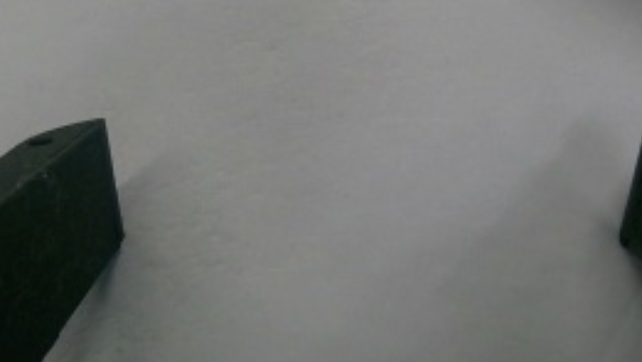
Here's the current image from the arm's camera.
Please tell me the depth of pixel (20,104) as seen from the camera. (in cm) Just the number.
10.6

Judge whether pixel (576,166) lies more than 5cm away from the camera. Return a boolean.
true

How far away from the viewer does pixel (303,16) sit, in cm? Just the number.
11.5

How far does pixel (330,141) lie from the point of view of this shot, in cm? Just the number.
10.4

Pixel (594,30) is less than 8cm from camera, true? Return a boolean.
false

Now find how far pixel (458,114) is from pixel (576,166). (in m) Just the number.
0.025

